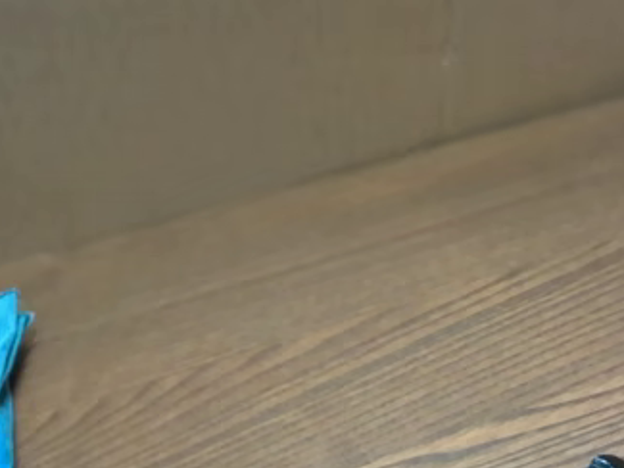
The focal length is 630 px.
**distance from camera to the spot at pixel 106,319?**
468 mm

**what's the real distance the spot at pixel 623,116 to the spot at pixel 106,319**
570 mm

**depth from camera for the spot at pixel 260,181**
639 mm

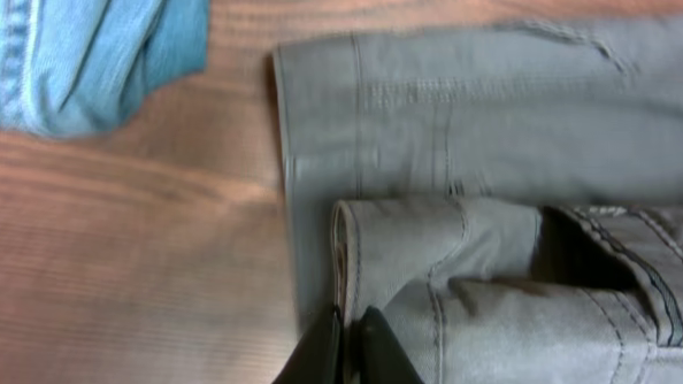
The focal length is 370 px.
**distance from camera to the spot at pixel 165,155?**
185 mm

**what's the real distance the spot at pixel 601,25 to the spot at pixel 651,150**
84 mm

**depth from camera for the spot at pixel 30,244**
179 mm

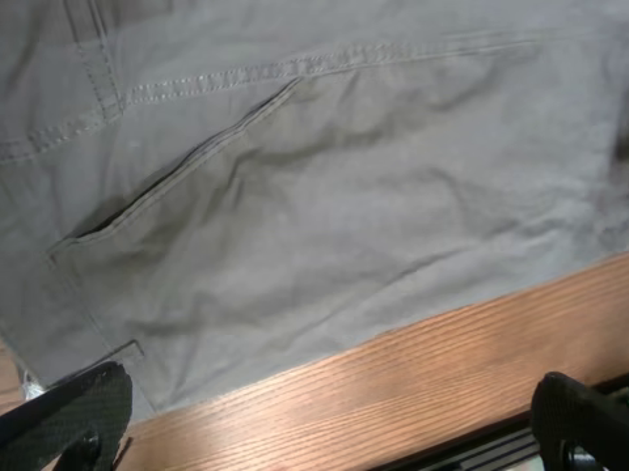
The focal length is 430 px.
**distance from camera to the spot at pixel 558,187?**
362 mm

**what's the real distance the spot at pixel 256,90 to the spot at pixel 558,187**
277 mm

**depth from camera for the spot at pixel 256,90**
245 mm

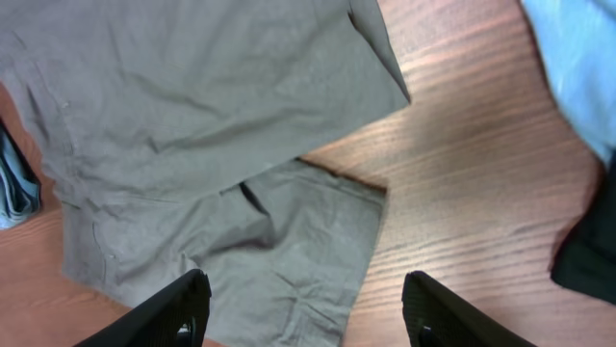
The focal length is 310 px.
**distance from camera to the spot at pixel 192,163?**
377 mm

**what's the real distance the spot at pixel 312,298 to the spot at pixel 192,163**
216 mm

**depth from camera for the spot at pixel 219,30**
307 mm

